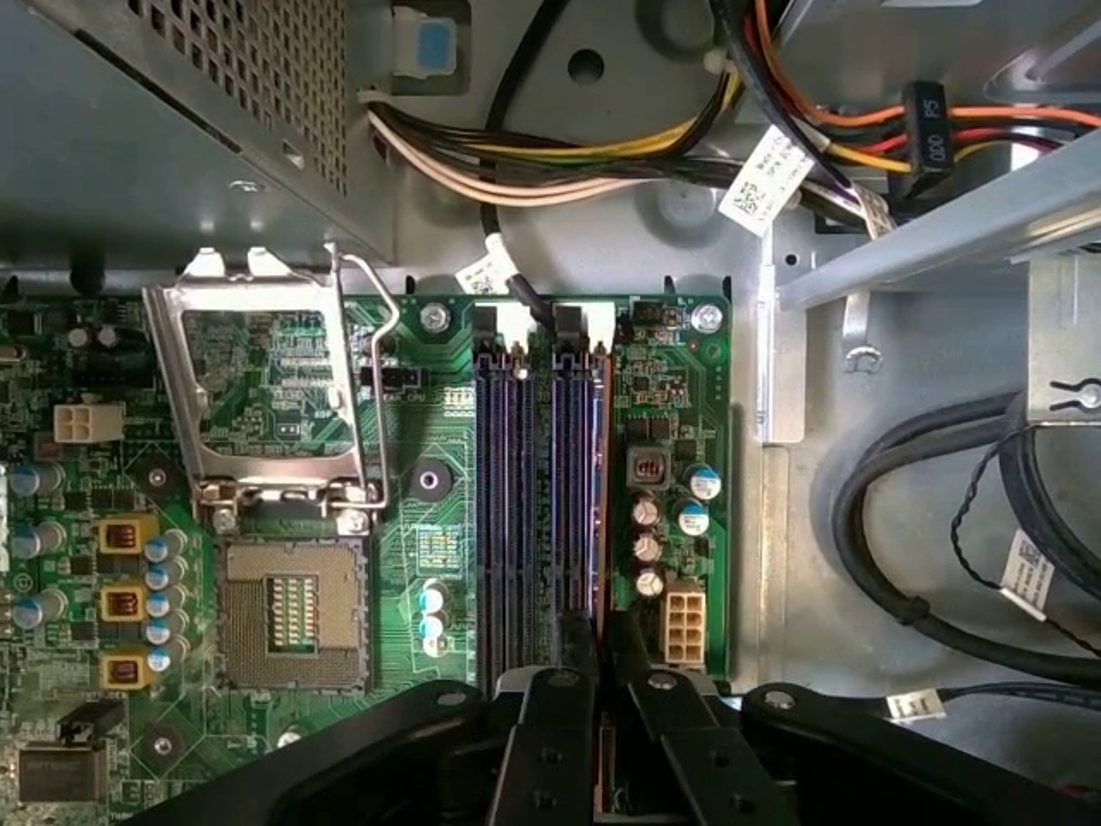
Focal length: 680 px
[request] check: width of the open processor socket < 2 centimeters? Reply YES or NO.
[reply] NO
[request] Could you estimate how far the ram is from the camera? Reply in plain English.
[reply] 17.1 centimeters or so.
[request] The open processor socket is how far from the camera? Reply in plain English.
[reply] Somewhere near 18.4 centimeters.
